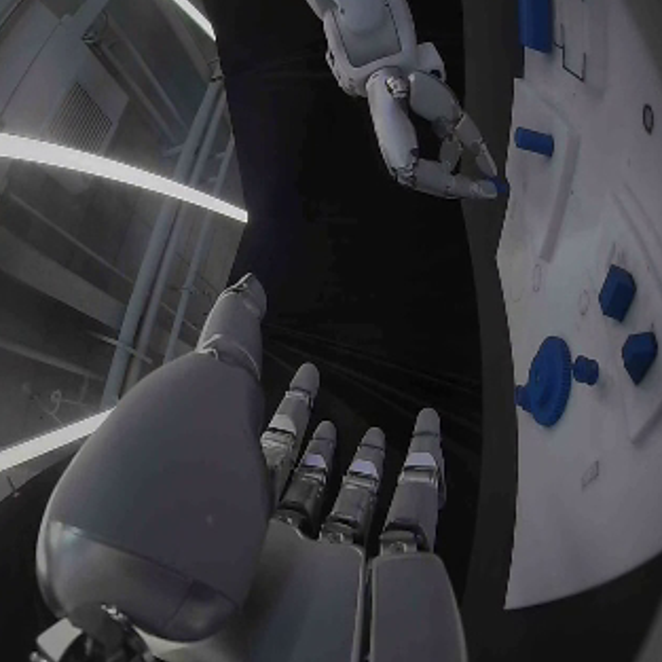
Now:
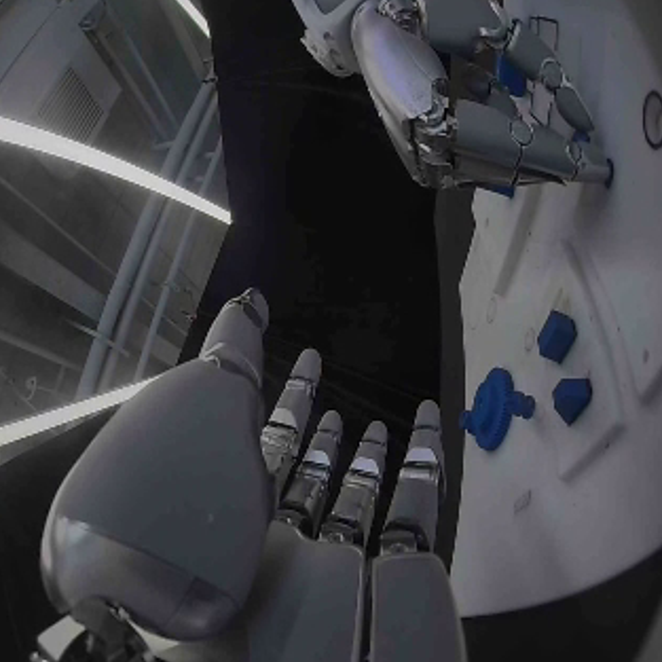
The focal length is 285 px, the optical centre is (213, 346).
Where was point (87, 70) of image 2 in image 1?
[93, 83]
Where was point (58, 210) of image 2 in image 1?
[73, 223]
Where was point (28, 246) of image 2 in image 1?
[46, 261]
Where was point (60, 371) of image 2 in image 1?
[83, 382]
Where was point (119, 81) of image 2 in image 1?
[126, 90]
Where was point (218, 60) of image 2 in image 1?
[224, 58]
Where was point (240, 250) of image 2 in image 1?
[257, 248]
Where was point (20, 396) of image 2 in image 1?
[45, 410]
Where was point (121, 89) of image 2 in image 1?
[128, 98]
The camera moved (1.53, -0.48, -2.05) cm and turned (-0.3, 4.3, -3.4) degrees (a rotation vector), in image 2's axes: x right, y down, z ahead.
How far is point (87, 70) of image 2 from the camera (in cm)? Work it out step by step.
Match in image 1: (93, 83)
Lens distortion: too large to triangulate
Estimated depth ≈ 196.2 cm
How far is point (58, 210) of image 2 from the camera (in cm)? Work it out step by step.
Match in image 1: (73, 223)
Lens distortion: too large to triangulate
Estimated depth ≈ 205.1 cm
